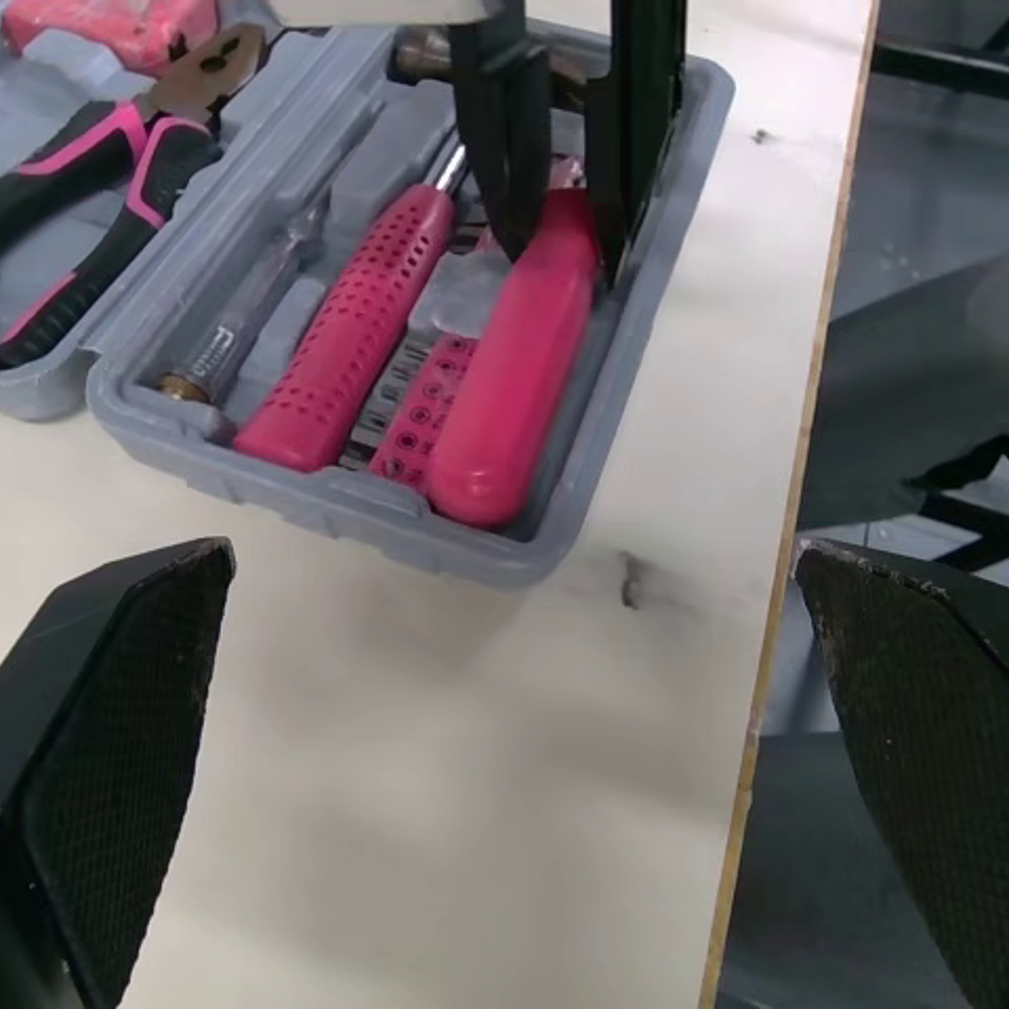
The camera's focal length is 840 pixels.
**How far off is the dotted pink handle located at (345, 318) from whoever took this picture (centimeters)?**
Around 21 centimeters.

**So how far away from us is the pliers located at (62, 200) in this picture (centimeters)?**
25 centimeters.

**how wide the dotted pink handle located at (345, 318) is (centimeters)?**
Approximately 2 centimeters.

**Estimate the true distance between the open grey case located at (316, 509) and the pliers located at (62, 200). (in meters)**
My estimate is 0.14 meters.

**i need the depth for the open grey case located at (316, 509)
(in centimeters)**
The camera is 19 centimeters from the open grey case located at (316, 509).

